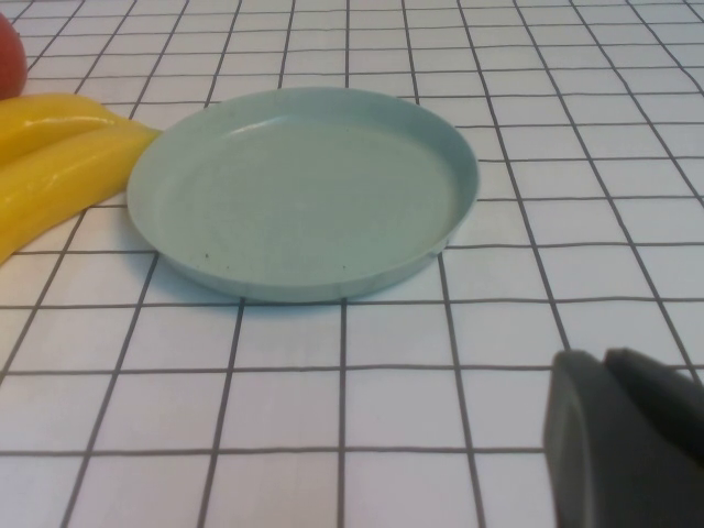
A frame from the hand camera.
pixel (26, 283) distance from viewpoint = 34.4 centimeters
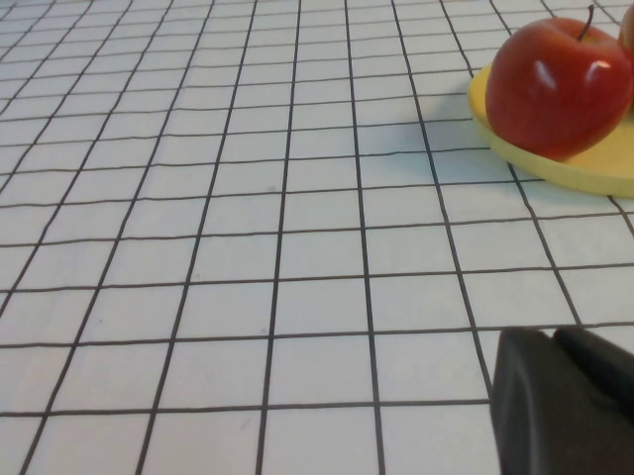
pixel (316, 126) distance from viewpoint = 43.5 centimeters
